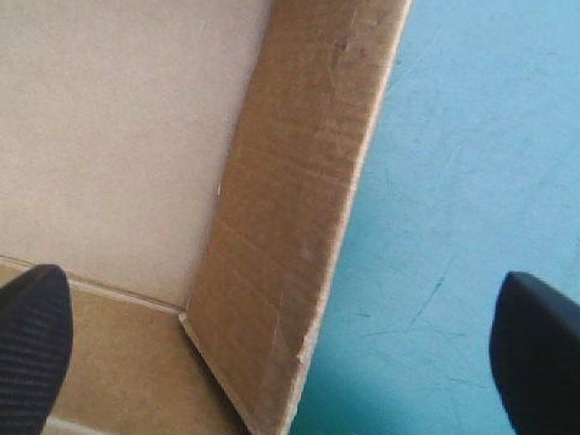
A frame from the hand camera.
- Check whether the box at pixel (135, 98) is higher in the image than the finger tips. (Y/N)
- Y
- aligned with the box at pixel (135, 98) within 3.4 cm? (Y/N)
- N
